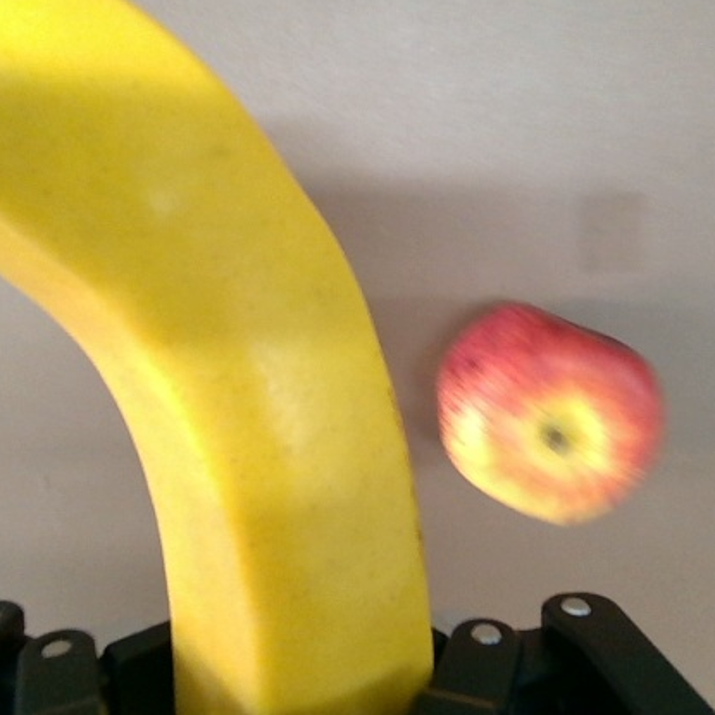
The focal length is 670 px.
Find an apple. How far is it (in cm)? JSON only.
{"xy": [550, 405], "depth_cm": 20.9}
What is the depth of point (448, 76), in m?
0.235
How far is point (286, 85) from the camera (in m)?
0.238
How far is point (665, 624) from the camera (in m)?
0.293
